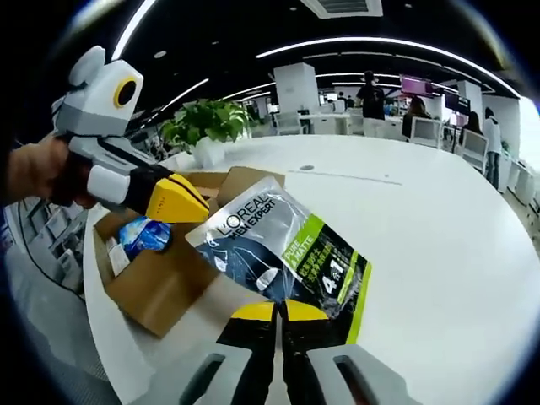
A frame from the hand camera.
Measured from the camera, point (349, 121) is 2.54 meters away.
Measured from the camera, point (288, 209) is 0.15 meters away.
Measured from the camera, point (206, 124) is 0.57 meters away.
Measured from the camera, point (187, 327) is 0.15 meters away.
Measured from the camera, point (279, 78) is 4.21 meters away.
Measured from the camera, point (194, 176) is 0.44 meters away.
